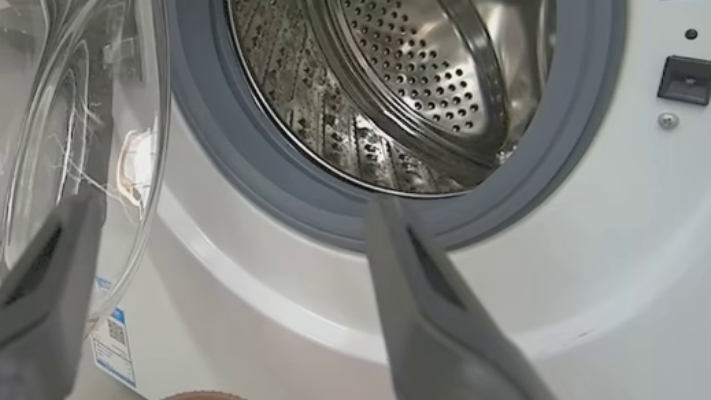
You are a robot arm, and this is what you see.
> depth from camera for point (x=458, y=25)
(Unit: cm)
Maybe 74.7 cm.
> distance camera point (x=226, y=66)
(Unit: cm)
I'd say 54.4 cm.
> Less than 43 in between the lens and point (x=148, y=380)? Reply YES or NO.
YES
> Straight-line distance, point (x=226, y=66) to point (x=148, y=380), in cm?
Somewhere around 33.8 cm.
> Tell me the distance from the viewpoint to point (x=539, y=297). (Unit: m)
Close to 0.434 m.
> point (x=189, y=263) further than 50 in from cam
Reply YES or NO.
NO
